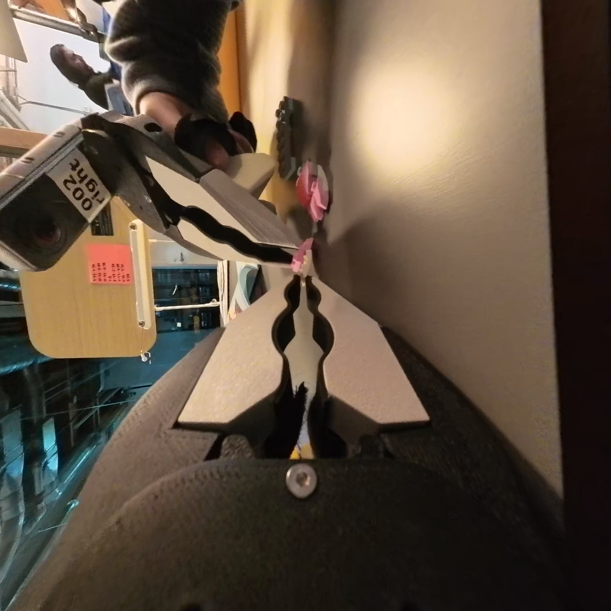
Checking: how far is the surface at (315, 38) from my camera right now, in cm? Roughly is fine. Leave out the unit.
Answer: 14
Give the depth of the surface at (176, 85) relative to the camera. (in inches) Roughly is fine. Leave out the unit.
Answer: 7
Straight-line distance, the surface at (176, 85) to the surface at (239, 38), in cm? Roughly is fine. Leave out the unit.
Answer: 24
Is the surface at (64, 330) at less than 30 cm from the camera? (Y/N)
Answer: N.
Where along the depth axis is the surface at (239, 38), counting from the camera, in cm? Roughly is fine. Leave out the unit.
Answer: 32
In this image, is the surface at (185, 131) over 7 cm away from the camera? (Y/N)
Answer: Y.
